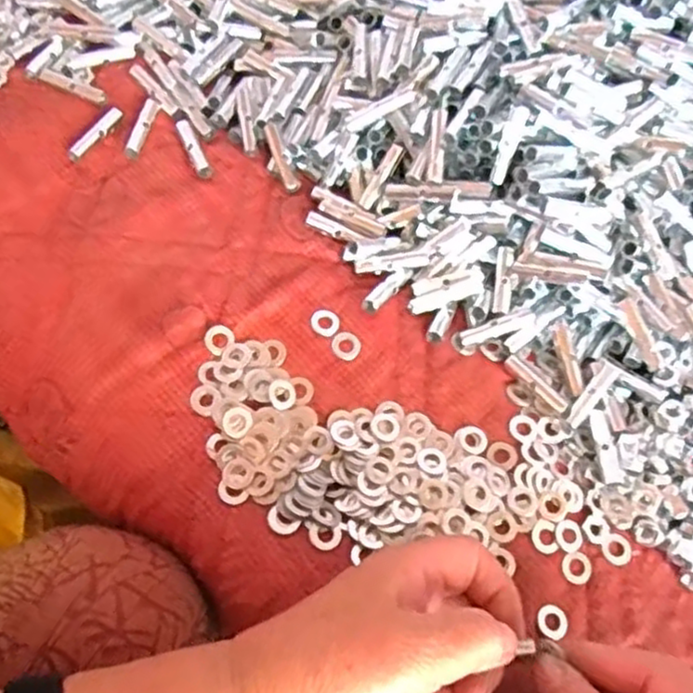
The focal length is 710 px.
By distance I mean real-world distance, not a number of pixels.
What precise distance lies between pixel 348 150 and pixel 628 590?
29.0 cm

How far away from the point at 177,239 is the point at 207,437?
0.12 meters

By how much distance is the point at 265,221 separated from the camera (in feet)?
1.40

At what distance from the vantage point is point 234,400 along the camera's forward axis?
1.230ft

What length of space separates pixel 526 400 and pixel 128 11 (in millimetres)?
362

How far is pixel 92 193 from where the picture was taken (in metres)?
0.42

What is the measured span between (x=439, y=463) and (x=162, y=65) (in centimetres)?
30.9

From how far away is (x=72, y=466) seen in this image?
376 millimetres

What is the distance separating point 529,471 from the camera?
14.91 inches

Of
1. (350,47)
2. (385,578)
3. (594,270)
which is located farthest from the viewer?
(350,47)

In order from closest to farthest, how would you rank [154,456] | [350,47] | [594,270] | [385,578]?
[385,578]
[154,456]
[594,270]
[350,47]

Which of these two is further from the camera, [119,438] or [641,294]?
[641,294]

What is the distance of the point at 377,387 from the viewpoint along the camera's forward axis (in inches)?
15.42

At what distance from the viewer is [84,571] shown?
0.32m

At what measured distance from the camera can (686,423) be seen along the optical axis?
38.7cm

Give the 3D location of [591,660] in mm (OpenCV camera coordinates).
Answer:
(103, 132, 302)

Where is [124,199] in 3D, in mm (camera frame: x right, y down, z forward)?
(-133, -88, 426)

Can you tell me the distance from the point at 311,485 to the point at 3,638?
0.15 meters

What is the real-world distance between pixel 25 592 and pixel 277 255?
0.21m

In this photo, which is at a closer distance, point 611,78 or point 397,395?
point 397,395

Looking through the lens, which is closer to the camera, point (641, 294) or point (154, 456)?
point (154, 456)

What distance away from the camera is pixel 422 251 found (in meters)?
0.42

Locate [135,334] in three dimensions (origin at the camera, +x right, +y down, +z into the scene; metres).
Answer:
(-0.112, -0.006, 0.378)
